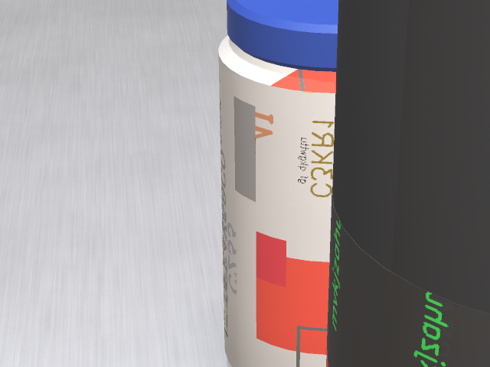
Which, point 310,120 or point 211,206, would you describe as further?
point 211,206

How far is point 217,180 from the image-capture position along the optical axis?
0.554 metres

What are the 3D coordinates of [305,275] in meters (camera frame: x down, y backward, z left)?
(0.031, -0.362, -0.020)

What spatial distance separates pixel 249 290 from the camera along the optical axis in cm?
37.9

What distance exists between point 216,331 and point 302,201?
0.107 metres

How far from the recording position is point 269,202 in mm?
356

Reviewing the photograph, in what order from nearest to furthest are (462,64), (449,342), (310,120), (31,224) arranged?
(462,64), (449,342), (310,120), (31,224)

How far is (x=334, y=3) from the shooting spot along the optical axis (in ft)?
1.127

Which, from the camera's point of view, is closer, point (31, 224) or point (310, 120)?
point (310, 120)

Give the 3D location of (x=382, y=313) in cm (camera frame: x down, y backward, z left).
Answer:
(2.3, -19.3, -2.4)

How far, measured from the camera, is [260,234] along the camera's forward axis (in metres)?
0.364

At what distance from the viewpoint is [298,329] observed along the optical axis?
0.373m

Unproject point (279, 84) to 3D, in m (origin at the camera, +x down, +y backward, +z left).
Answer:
(-0.030, -0.335, -0.010)

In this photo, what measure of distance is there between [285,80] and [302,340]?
0.311ft

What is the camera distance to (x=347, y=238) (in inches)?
7.84

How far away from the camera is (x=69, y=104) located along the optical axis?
64.1cm

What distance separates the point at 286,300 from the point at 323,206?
0.039m

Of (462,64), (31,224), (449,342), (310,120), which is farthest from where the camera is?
(31,224)

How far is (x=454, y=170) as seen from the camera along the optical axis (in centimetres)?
16.9

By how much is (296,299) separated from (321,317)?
0.035 ft

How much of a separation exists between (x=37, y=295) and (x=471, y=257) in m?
0.316

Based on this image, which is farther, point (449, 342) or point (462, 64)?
point (449, 342)

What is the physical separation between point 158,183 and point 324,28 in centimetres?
24.0
